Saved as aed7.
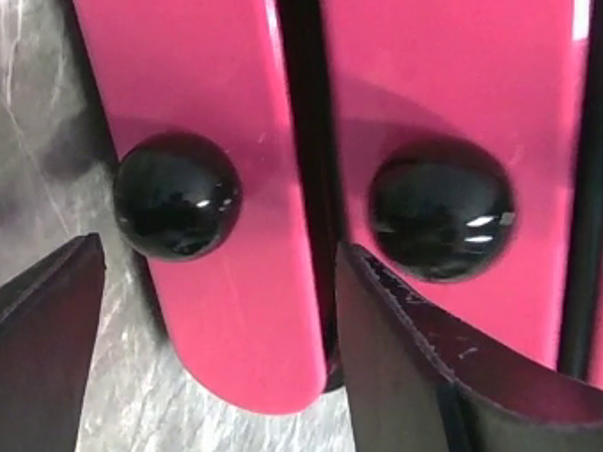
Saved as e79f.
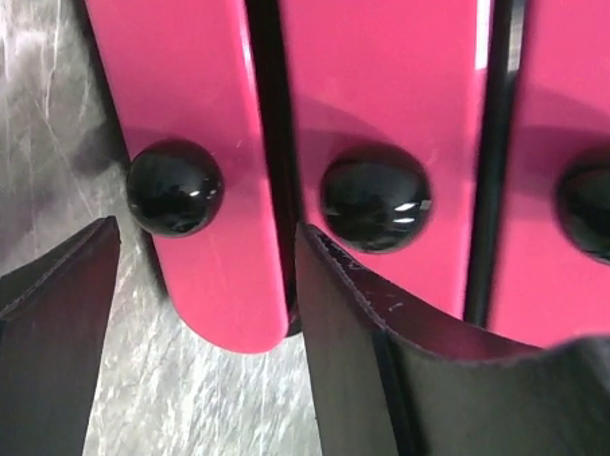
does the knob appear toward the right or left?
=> left
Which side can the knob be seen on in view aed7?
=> left
